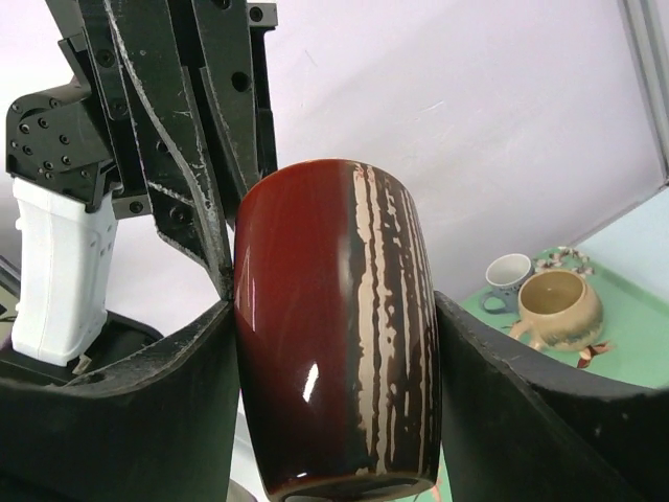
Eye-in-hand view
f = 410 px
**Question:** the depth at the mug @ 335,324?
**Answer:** 9.7 centimetres

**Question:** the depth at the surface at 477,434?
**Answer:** 8.9 centimetres

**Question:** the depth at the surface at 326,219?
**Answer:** 10.9 centimetres

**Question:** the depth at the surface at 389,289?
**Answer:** 10.4 centimetres

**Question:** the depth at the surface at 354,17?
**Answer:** 56.5 centimetres

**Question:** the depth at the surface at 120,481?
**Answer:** 6.5 centimetres

